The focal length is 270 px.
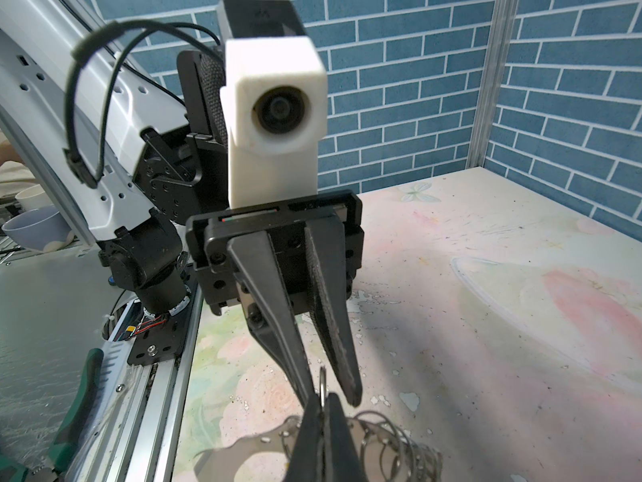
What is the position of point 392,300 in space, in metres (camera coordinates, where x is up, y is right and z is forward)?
(-0.084, 0.107, 0.403)

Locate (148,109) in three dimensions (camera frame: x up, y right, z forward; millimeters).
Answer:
(96, -135, 216)

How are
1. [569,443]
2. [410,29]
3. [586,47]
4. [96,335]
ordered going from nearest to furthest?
[569,443] < [96,335] < [586,47] < [410,29]

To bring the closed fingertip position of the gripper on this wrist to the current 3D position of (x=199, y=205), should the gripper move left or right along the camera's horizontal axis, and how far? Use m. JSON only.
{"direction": "left", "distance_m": 0.089}

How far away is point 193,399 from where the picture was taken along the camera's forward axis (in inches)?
12.48

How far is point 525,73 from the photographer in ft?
2.019

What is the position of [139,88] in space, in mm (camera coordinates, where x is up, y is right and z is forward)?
(113, -145, 221)

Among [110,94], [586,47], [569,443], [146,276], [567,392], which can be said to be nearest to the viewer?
[110,94]

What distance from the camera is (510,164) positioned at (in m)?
0.696

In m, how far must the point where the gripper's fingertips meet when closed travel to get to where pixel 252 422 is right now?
0.245

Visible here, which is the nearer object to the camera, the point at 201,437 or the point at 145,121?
the point at 145,121

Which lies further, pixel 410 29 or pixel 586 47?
pixel 410 29

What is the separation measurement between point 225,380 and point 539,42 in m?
0.822

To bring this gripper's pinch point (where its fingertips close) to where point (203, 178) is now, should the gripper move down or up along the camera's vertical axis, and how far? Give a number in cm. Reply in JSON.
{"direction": "up", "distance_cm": 9.6}

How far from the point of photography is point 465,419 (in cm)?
26.6

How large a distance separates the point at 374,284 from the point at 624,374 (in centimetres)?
28.8

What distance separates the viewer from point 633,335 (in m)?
0.315

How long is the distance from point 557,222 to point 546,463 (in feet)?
1.392

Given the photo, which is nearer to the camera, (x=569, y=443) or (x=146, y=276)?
(x=569, y=443)

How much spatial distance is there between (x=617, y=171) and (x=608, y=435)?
1.478ft

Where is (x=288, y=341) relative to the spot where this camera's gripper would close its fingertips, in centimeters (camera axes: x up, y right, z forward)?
(1.8, -1.1, 1.2)

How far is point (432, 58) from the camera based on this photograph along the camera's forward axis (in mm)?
644

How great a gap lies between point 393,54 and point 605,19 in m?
0.348

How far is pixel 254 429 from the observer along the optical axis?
0.281 meters

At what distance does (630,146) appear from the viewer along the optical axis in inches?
18.09

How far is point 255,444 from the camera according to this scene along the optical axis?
0.270 m

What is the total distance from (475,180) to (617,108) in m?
0.251
